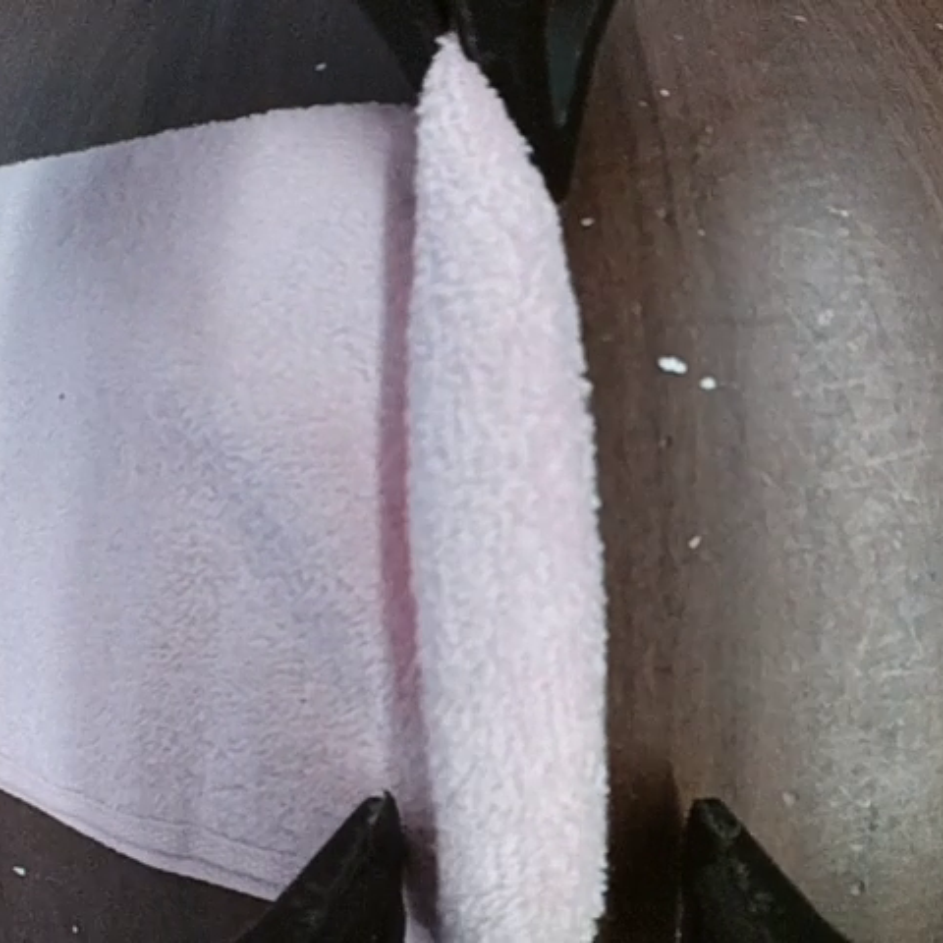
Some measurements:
Measured against the claw, the towel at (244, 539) lies left.
The axial distance from the jaws to the towel is 39mm.
The TCP, moving up or down in the tool frame to center on the towel, needs to go 30mm up.
